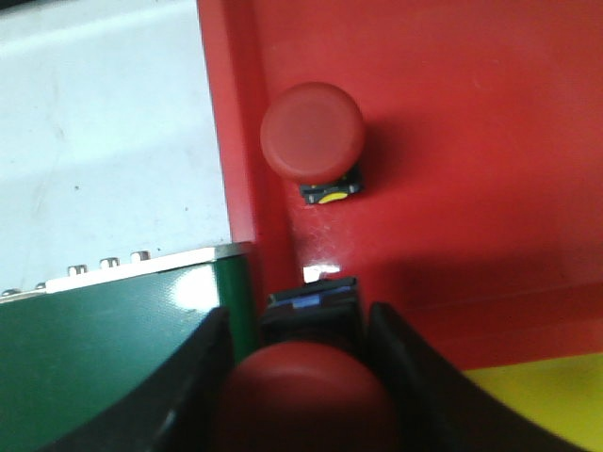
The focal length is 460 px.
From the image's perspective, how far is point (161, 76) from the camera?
10.62 inches

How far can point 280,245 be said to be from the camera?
0.749 feet

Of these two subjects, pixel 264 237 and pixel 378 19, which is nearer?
pixel 264 237

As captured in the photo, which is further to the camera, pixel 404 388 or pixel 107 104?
pixel 107 104

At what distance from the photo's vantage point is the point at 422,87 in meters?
0.245

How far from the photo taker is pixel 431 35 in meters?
0.247

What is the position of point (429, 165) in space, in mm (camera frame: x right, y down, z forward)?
(67, -26, 240)

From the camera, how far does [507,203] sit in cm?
23.2

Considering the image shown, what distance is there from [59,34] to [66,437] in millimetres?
282

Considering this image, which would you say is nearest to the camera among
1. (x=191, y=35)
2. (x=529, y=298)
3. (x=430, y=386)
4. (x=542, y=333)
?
(x=430, y=386)

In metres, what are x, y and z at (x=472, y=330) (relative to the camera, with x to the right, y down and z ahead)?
(0.075, 0.050, 0.203)

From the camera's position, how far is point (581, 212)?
226 mm

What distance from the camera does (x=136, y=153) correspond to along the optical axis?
26.6 cm

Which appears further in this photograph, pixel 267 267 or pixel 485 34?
pixel 485 34

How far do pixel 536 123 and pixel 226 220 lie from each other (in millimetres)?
166

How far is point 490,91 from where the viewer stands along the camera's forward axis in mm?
239

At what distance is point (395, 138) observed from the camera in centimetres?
24.3

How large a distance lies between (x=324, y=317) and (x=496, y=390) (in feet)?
0.517

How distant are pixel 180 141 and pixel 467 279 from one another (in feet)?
0.558

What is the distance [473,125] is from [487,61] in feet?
0.113

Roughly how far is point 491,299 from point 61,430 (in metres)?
0.195

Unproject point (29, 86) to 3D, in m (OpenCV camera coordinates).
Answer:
(-0.162, -0.077, 0.281)

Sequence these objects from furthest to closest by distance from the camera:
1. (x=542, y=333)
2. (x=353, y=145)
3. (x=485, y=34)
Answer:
(x=485, y=34), (x=542, y=333), (x=353, y=145)
